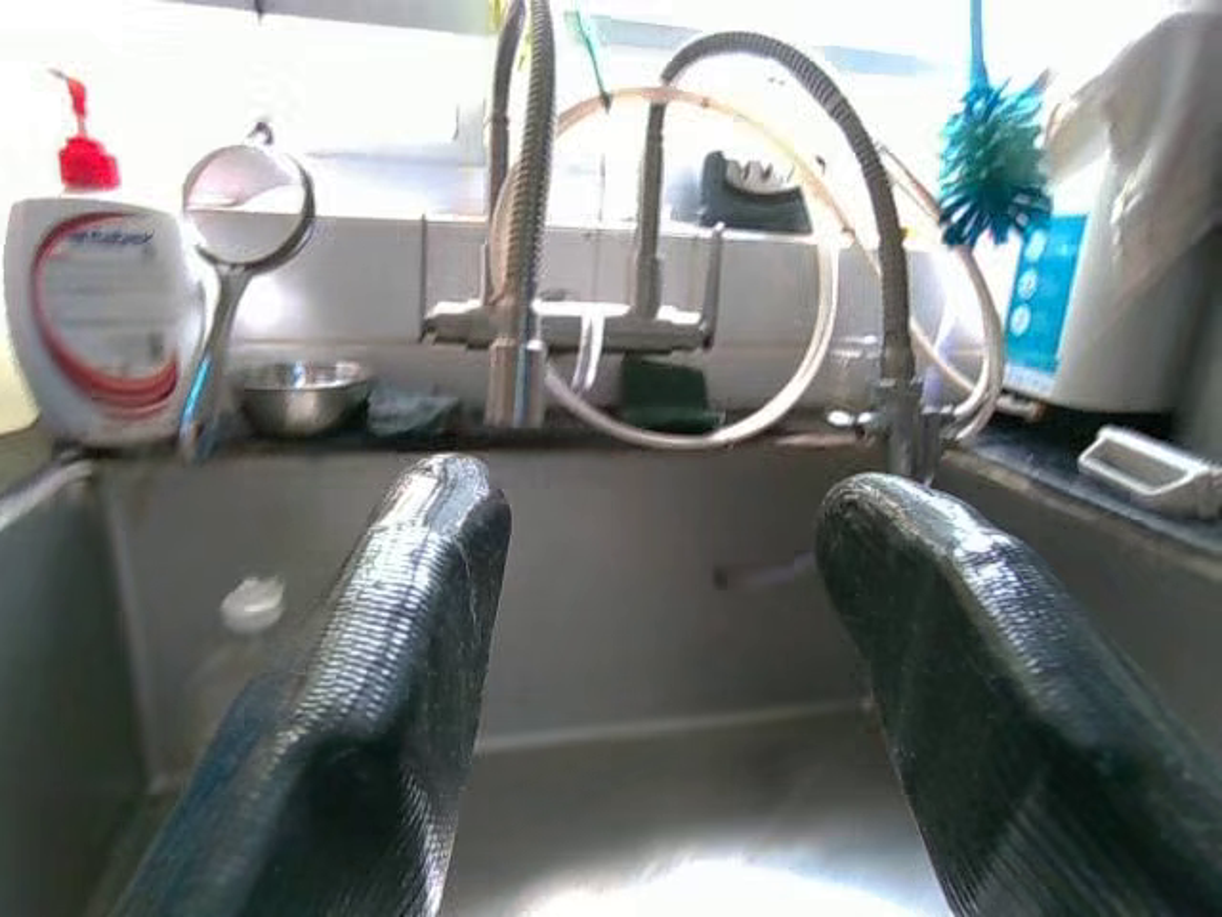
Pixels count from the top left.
The bowl has a width of 7 cm.
Looking through the camera, the bowl is about 45 cm away.
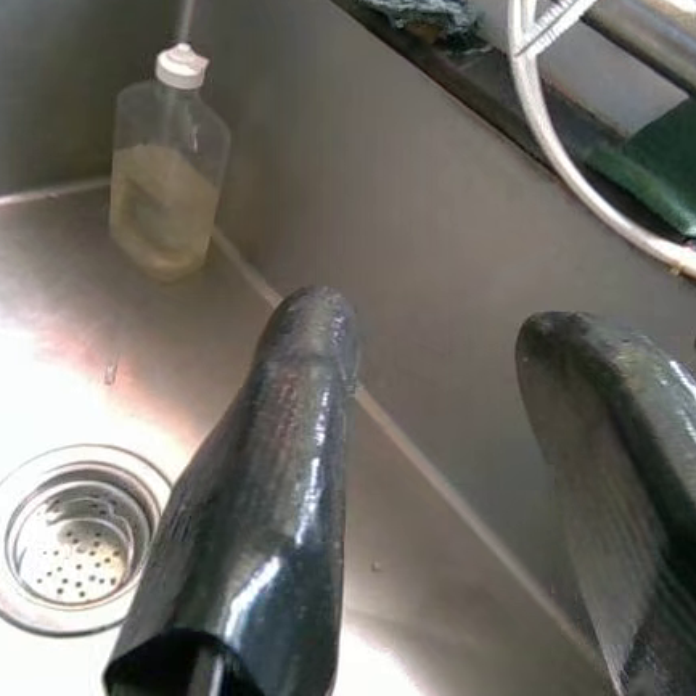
The small bottle has a width of 8 cm.
Looking through the camera, the small bottle is about 42 cm away.
